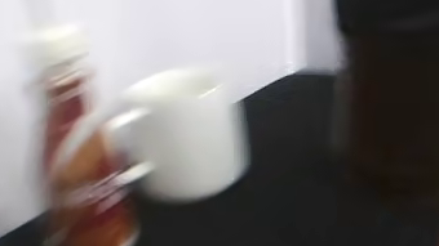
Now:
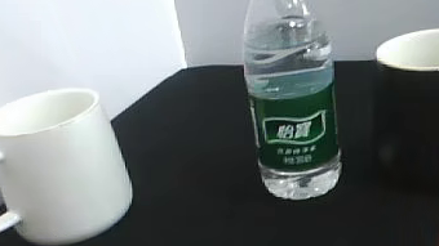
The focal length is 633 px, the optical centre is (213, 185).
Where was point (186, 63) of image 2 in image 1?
[299, 69]
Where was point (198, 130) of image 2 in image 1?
[304, 126]
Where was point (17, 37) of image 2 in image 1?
[161, 23]
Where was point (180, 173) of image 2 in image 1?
[285, 159]
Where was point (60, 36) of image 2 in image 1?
[195, 27]
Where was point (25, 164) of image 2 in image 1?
[159, 126]
